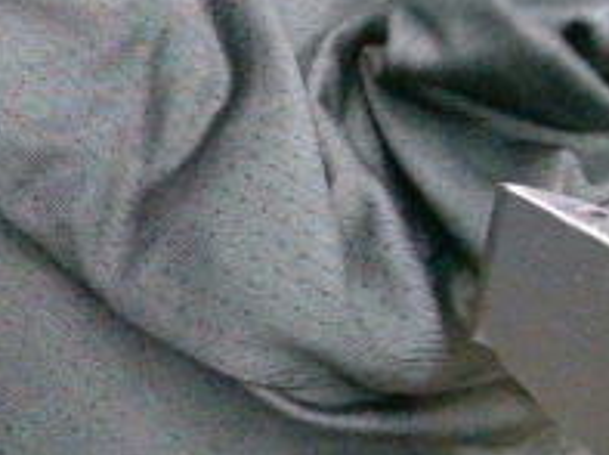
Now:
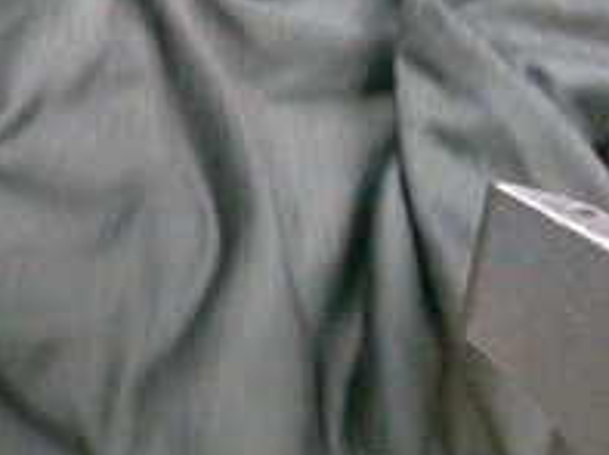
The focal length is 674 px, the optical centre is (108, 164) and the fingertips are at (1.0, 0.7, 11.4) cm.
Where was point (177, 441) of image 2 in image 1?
[176, 255]
